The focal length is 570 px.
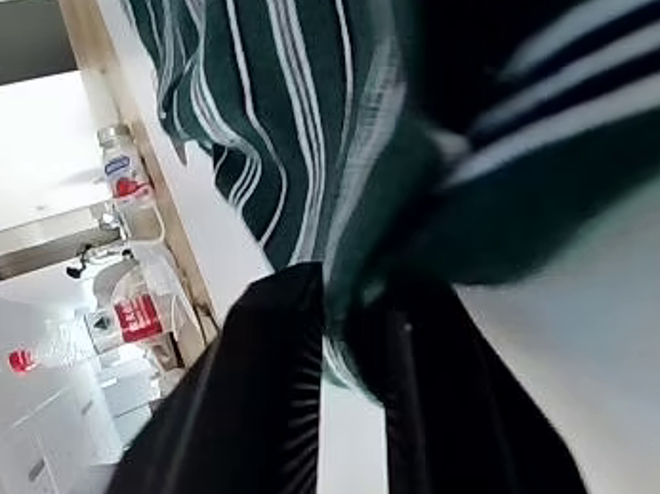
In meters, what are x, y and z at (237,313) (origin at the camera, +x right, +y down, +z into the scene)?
(-0.012, 0.009, 0.079)

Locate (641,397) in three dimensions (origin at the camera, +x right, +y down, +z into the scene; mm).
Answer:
(40, 19, 72)

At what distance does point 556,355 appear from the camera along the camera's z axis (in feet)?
0.273

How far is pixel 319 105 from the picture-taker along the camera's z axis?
0.118 m

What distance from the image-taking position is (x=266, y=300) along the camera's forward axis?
82mm

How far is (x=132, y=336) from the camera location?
781 mm

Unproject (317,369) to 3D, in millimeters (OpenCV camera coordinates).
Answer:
(-2, 17, 83)

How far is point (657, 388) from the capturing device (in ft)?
0.227

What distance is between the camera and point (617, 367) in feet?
0.242

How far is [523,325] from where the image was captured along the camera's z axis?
84 millimetres

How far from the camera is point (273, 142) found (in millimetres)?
149

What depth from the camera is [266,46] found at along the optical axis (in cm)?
13.2
